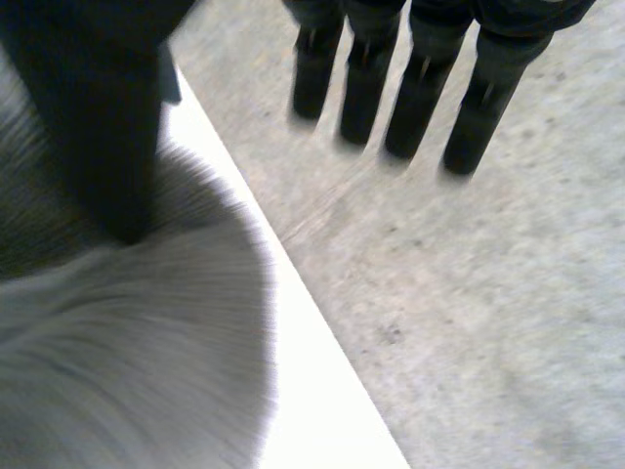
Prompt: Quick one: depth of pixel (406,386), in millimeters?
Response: It's about 478 mm away.

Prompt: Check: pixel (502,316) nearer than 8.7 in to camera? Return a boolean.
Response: False

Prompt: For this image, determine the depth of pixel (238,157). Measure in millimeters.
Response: The camera is 683 mm from pixel (238,157).

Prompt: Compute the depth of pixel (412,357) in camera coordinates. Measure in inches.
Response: About 18.9 in from the camera.

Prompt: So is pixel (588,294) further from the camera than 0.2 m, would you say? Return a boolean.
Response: True

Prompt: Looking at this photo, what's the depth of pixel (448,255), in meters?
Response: Approximately 0.484 m.

